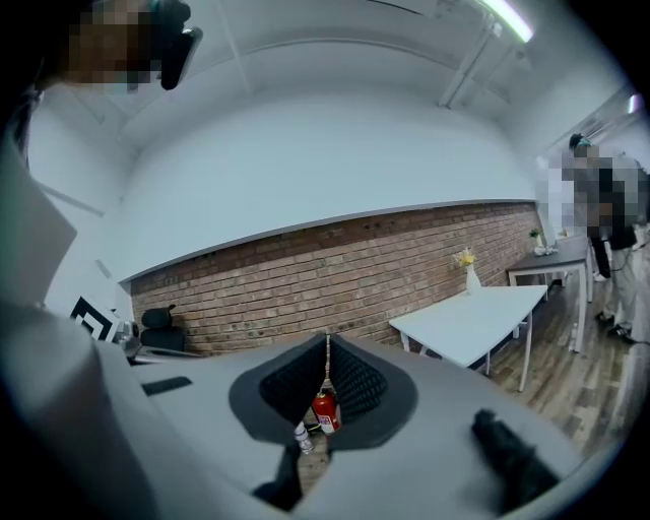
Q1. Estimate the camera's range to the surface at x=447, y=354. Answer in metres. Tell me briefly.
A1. The surface at x=447, y=354 sits 0.396 metres from the camera.

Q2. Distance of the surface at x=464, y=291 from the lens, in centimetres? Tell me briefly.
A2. The camera sees the surface at x=464, y=291 at a depth of 95.1 centimetres.

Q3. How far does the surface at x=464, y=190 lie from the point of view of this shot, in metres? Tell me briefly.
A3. In this image, the depth of the surface at x=464, y=190 is roughly 0.962 metres.

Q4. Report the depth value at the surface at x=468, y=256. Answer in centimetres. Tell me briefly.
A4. In camera coordinates, the surface at x=468, y=256 has a depth of 81.8 centimetres.

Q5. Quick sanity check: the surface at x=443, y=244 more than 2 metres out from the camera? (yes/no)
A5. no

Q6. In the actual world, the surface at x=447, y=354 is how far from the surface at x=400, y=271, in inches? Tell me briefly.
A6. Going straight from the surface at x=447, y=354 to the surface at x=400, y=271 covers 25.0 inches.

